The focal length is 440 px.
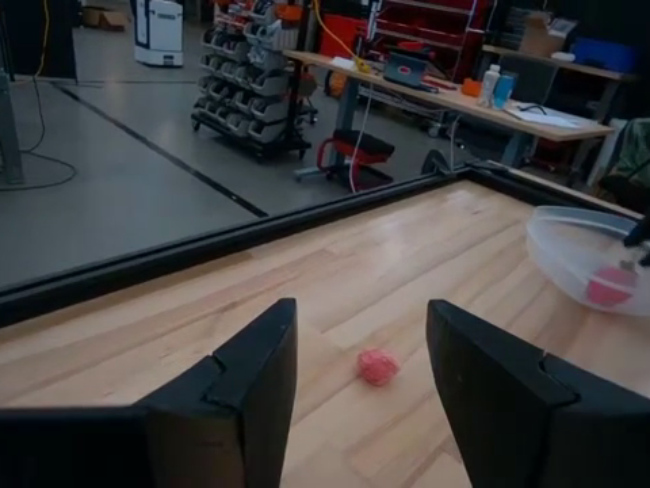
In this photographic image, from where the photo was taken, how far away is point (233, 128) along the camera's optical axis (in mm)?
3357

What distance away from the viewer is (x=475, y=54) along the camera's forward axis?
13.316 feet

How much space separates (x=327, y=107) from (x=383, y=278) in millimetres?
3968

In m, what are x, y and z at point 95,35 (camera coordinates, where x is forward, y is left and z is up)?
(5.522, 2.910, 2.635)

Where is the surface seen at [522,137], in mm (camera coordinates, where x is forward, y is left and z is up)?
(2111, -950, 513)

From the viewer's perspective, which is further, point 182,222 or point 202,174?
point 202,174

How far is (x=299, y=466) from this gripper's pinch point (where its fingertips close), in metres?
0.168

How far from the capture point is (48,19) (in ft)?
12.070

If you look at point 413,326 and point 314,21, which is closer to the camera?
point 413,326

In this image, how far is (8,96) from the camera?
2208mm

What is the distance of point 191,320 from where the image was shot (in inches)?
12.99

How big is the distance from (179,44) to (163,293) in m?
5.553

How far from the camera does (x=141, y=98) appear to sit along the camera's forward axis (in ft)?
14.054

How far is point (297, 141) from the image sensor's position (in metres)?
3.404

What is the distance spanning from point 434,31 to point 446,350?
15.430 ft

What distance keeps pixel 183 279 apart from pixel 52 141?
316.3cm

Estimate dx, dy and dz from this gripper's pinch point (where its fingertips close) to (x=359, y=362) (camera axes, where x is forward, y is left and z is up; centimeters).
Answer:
(20.0, -1.5, -6.4)

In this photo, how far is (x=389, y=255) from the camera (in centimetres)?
47.6

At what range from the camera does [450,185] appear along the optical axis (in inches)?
28.73

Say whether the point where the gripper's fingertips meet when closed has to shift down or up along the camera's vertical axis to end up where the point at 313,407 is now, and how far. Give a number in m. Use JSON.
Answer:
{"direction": "down", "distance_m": 0.084}

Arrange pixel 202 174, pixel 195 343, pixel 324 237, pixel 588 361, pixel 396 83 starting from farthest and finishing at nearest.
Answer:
1. pixel 202 174
2. pixel 396 83
3. pixel 324 237
4. pixel 588 361
5. pixel 195 343

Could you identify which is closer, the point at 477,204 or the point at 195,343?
the point at 195,343

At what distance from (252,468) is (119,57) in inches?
239.52

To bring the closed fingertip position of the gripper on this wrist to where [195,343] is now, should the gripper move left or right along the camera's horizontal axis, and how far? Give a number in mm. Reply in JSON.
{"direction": "left", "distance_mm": 102}

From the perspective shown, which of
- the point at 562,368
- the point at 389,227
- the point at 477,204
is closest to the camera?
the point at 562,368

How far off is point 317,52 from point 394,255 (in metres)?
2.839

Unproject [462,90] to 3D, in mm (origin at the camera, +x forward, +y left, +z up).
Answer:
(2216, -695, 777)
